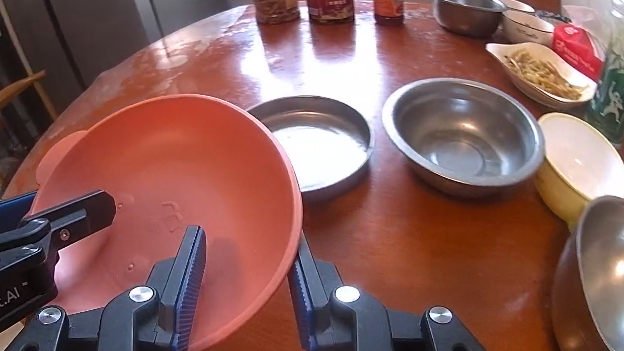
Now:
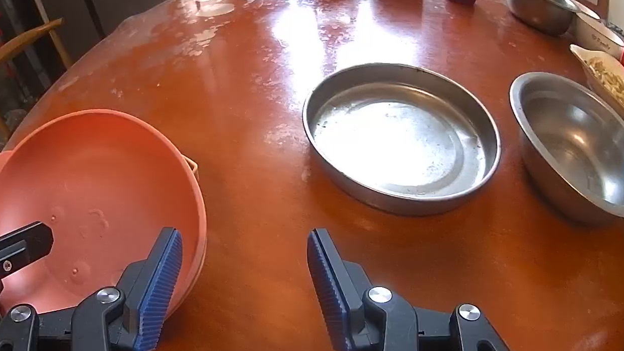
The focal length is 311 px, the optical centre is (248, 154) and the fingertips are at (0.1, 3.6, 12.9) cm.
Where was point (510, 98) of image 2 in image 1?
[384, 108]
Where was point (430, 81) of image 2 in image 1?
[326, 105]
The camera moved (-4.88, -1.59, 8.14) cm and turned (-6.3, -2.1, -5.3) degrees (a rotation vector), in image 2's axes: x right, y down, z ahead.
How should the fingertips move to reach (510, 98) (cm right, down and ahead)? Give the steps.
In image 1: (384, 108)
Lens distortion: too large to triangulate
Estimated depth: about 15.2 cm
Right of the camera: about 17.7 cm
Down from the camera: about -3.8 cm
From the fingertips = (right, down, depth) - fingertips = (17.7, -3.8, 15.2) - (0.1, 3.6, 12.9) = (17.6, -7.4, 2.3) cm
Between the fingers? no
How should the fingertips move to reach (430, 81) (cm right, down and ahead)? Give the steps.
In image 1: (326, 105)
Lens distortion: too large to triangulate
Estimated depth: about 21.3 cm
Right of the camera: about 14.5 cm
Down from the camera: about -5.8 cm
From the fingertips = (right, down, depth) - fingertips = (14.5, -5.8, 21.3) - (0.1, 3.6, 12.9) = (14.4, -9.4, 8.4) cm
Between the fingers? no
